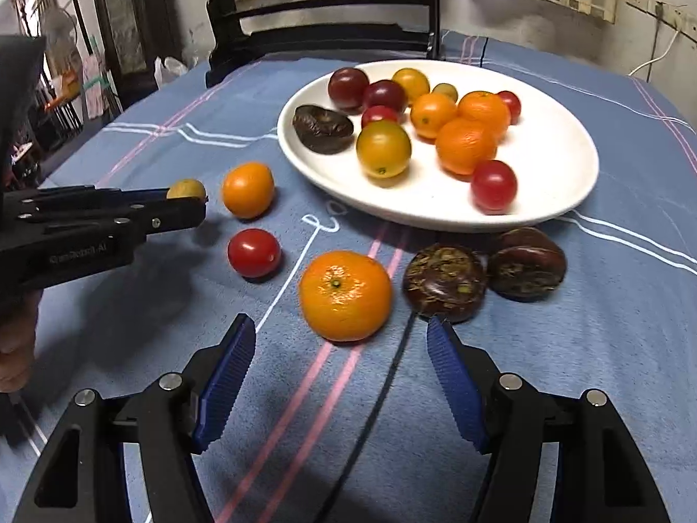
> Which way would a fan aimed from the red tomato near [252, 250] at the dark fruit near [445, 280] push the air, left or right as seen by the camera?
right
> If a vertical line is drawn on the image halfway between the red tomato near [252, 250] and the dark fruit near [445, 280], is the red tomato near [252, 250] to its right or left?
left
